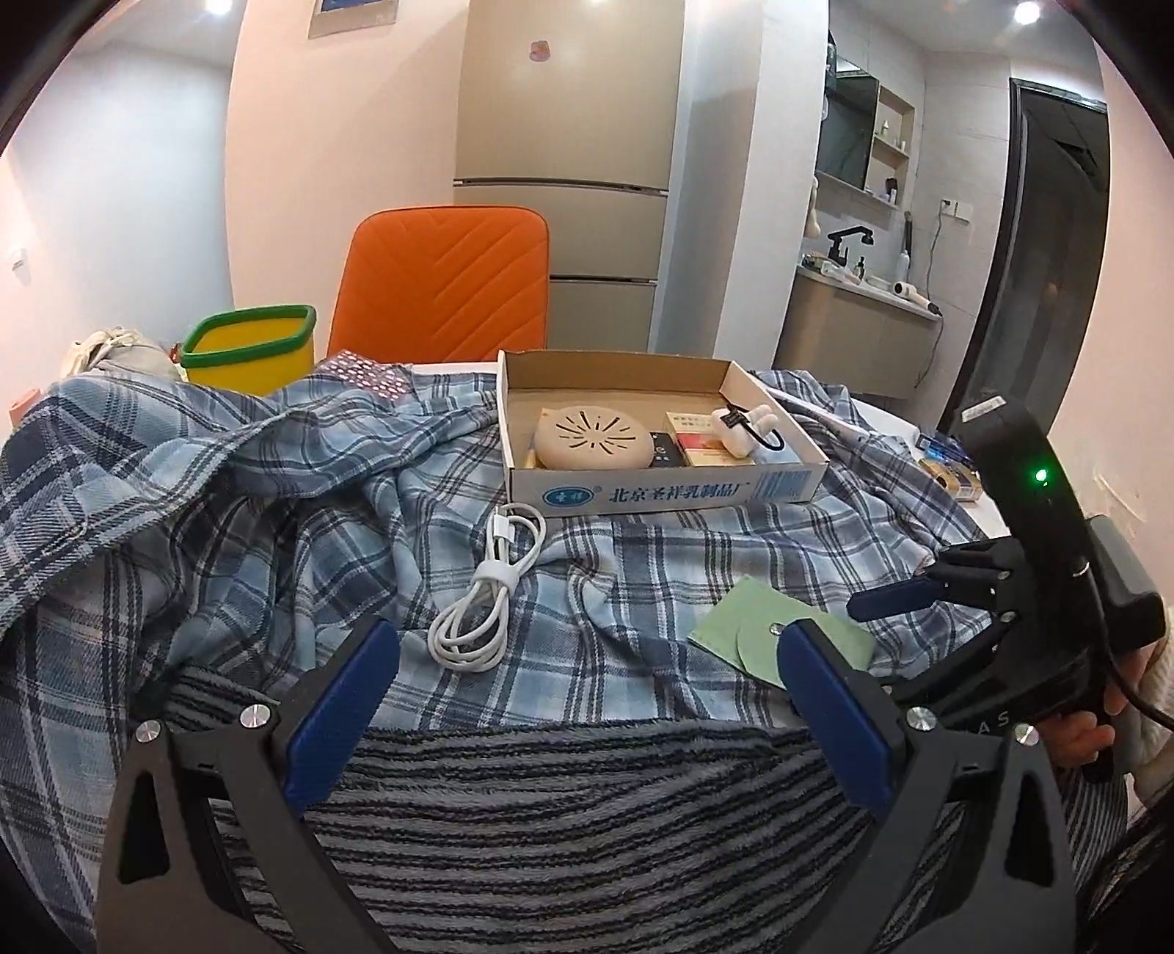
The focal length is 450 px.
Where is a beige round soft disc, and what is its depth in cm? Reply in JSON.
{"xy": [585, 435], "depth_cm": 30.4}
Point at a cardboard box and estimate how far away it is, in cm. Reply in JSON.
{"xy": [646, 385], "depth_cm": 44.0}
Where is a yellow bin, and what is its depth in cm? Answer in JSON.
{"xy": [254, 349], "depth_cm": 29.2}
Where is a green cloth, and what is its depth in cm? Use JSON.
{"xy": [735, 630], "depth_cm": 22.3}
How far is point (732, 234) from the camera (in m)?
1.10
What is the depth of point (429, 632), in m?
0.20
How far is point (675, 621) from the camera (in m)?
0.23
